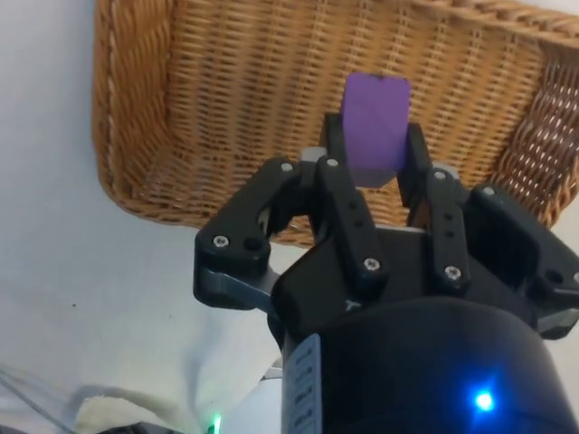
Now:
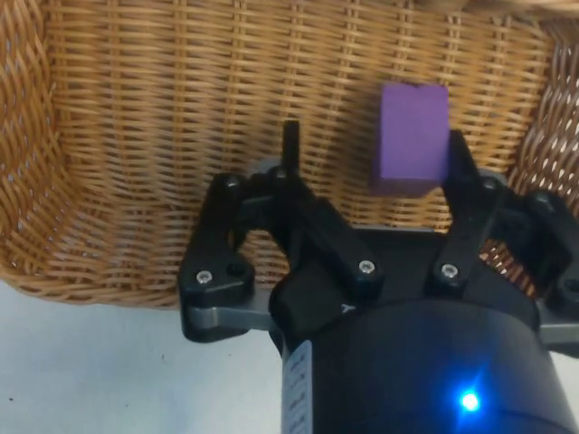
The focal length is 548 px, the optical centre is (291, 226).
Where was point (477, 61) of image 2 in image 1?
[490, 66]
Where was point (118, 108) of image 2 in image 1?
[214, 77]
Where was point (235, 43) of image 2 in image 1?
[312, 36]
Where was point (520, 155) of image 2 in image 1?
[513, 139]
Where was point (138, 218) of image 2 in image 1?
[214, 163]
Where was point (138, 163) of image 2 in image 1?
[222, 120]
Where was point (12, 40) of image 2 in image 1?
[151, 20]
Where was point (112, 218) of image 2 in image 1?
[194, 161]
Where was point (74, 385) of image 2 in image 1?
[130, 297]
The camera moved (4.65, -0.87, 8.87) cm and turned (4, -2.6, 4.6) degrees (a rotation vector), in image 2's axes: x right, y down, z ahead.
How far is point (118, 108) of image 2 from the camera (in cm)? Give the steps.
In image 1: (214, 77)
Lens distortion: small
Without the rotation = (214, 77) rotated by (-4, 2.6, -4.6) degrees = (230, 124)
Shift in x = 230 - 118 = 112 px
Pixels from centre = 230 - 291 = -61 px
Depth = (focal length * move right - pixels from centre * move ahead) / shift = (548 * 4.65 - (-61) * 8.87) / 112 = (2548.2 - (-541.07)) / 112 = 3089.27 / 112 = 27.6 cm
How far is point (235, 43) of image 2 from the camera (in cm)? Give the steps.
In image 1: (312, 36)
Lens distortion: small
Without the rotation = (312, 36) rotated by (-4, 2.6, -4.6) degrees = (323, 75)
Shift in x = 323 - 235 = 88 px
Pixels from centre = 323 - 291 = 32 px
Depth = (focal length * move right - pixels from centre * move ahead) / shift = (548 * 4.65 - 32 * 8.87) / 88 = (2548.2 - 283.84) / 88 = 2264.36 / 88 = 25.7 cm
